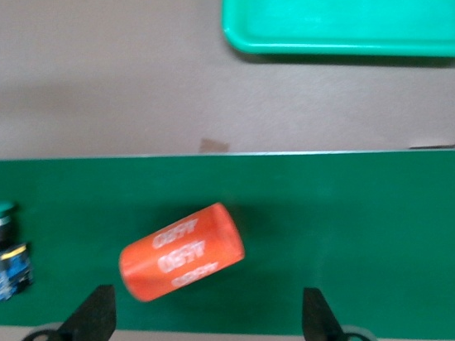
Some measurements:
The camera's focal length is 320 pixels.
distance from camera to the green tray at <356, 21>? From the lens, the green tray at <356, 21> is about 0.297 metres away.
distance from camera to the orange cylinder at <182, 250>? From the lens, the orange cylinder at <182, 250> is about 0.195 metres away.
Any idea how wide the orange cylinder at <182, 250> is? Side to side, the width of the orange cylinder at <182, 250> is about 0.039 metres.
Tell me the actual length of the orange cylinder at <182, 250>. Judging from the image, the orange cylinder at <182, 250> is about 0.077 metres long.
